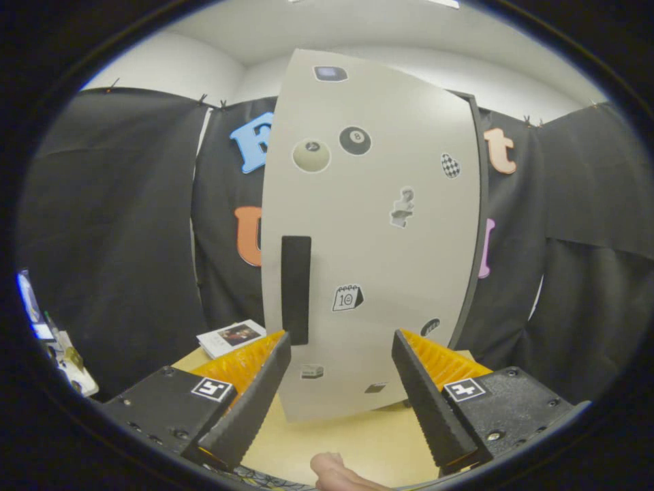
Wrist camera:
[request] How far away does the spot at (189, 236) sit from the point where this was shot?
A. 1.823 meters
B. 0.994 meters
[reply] B.
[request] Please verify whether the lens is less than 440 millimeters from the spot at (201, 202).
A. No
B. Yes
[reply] A.
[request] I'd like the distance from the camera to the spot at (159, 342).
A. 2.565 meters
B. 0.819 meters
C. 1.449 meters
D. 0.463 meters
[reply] B.
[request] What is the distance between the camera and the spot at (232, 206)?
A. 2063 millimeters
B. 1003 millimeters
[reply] B.
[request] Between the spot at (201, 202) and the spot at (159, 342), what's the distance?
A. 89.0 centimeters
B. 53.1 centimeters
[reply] A.
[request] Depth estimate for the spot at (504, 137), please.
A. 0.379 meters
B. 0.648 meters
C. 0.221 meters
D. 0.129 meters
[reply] B.
